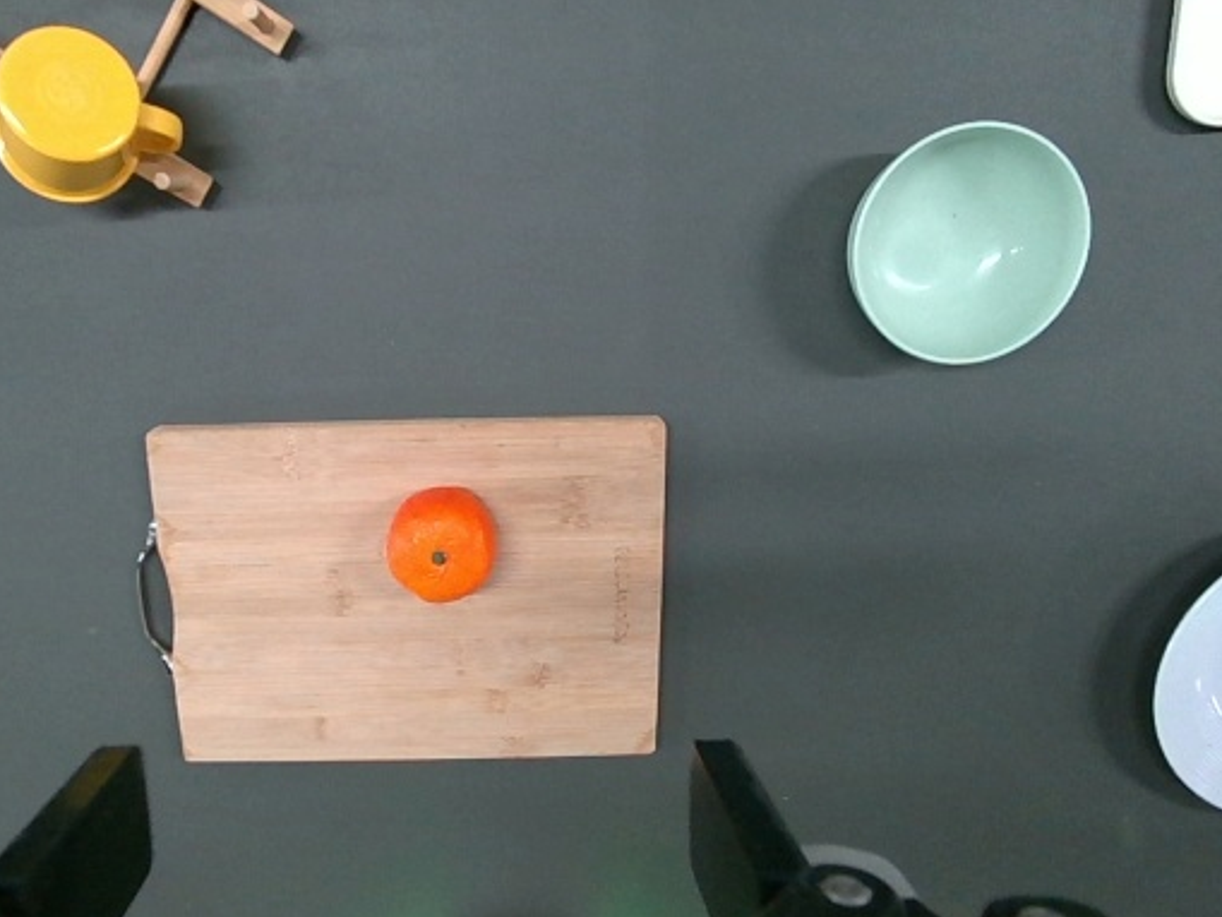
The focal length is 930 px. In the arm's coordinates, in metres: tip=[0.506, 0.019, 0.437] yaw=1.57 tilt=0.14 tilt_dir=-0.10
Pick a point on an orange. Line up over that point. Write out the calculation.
Orange: pixel (442, 538)
Spot straight below the gripper: (473, 394)
Gap right in the image: about -0.018 m
Gap up in the image: about -0.075 m
Image right, in the arm's axes = (cos(yaw), sin(yaw)) = (cos(1.57), sin(1.57)) = (0.001, 1.000)
Image up, in the arm's axes = (-sin(yaw), cos(yaw)) = (-1.000, 0.001)
Move = gap right * image right + gap up * image up = -0.018 * (0.001, 1.000) + (-0.075) * (-1.000, 0.001) = (0.075, -0.018) m
Goal = tip + move = (0.506, 0.019) + (0.075, -0.018) = (0.581, 0.001) m
Distance to move = sqrt(0.075^2 + (-0.018)^2) = 0.077 m
Lined up before the move (within 0.02 m)? 0.077 >= 0.02, so no
